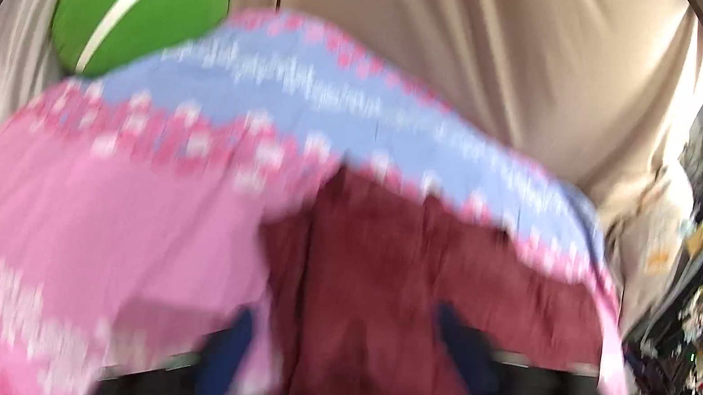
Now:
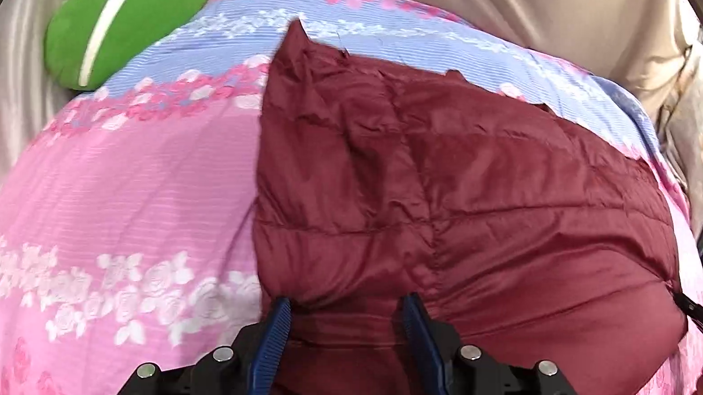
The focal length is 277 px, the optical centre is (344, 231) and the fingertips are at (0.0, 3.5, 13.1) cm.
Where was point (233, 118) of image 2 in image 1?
[229, 200]
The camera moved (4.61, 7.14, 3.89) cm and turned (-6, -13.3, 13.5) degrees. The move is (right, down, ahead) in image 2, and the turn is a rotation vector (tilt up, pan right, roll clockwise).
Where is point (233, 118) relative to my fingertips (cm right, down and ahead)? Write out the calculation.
In image 1: (229, 200)
Lens distortion: too large to triangulate
Estimated depth ≈ 24.4 cm
Right of the camera ≈ -11.1 cm
Down from the camera ≈ -11.2 cm
From the fingertips = (right, down, depth) - fingertips = (-11.1, -11.2, 24.4) - (0.0, 3.5, 13.1) = (-11.1, -14.7, 11.3) cm
Would closing now pinch that exact spot? no
